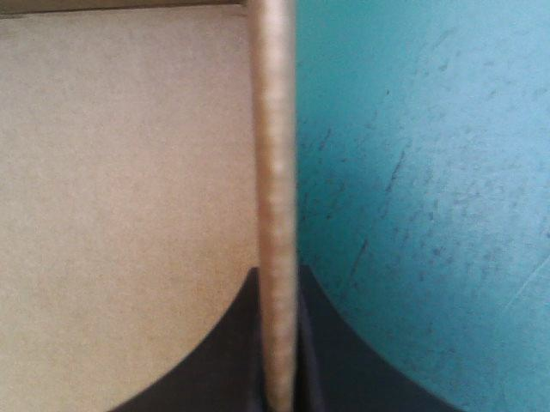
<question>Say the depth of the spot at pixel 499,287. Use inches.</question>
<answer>8.4 in</answer>
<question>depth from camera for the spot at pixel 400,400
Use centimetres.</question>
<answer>6.1 cm</answer>
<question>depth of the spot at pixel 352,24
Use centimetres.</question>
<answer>27.1 cm</answer>
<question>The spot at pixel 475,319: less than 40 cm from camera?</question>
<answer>yes</answer>
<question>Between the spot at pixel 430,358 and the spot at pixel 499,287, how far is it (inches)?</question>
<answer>2.0 in</answer>
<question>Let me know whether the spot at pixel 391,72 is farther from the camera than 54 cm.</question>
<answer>no</answer>
